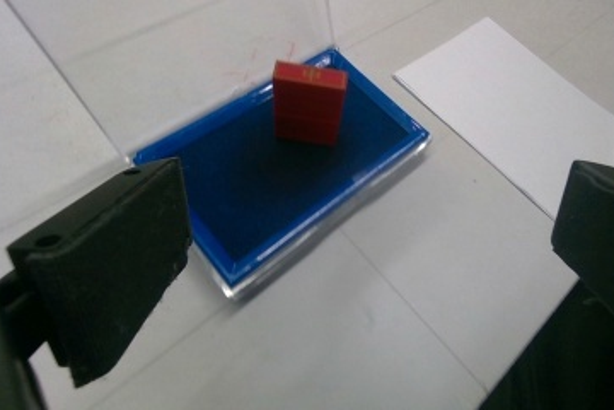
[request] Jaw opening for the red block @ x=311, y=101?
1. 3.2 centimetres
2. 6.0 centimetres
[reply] 1
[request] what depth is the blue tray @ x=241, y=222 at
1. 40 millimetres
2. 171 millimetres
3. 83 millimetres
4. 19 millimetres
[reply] 2
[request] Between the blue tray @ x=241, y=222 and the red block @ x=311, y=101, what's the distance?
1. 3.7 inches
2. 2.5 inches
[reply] 2
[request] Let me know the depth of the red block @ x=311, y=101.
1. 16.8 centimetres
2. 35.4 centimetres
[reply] 1
